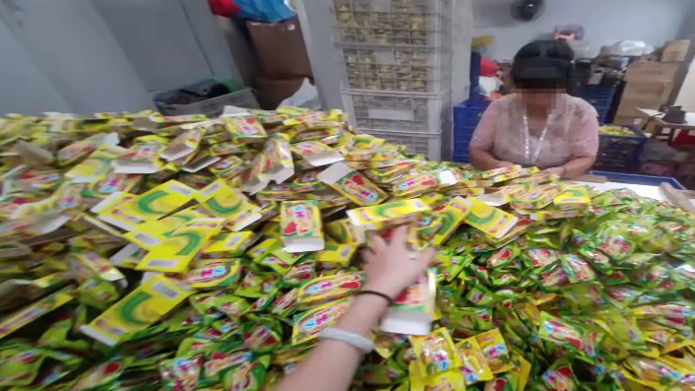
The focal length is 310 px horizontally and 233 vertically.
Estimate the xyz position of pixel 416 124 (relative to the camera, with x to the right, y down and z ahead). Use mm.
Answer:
(436, -604, 1988)

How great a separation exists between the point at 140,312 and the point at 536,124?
1.164 metres

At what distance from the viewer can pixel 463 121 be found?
1.954m

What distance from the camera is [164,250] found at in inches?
23.50

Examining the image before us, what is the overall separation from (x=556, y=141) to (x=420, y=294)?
94.9 centimetres

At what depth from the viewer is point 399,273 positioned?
0.401 m

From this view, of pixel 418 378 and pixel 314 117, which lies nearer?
pixel 418 378

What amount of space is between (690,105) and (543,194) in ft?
16.666

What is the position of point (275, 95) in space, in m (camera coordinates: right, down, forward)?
(-0.542, -1.120, 3.082)

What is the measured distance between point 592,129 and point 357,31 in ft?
4.608

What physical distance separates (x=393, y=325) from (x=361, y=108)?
1924 mm

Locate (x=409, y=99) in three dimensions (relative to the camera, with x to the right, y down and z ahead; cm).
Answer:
(37.6, -77.2, 190.0)

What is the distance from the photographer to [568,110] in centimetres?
90.3

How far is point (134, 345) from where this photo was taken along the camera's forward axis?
21.58 inches

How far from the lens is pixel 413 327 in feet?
1.239

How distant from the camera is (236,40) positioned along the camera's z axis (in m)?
3.016

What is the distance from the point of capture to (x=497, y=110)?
107.6 centimetres

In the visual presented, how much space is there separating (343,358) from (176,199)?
493 millimetres

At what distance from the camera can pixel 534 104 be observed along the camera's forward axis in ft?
3.118
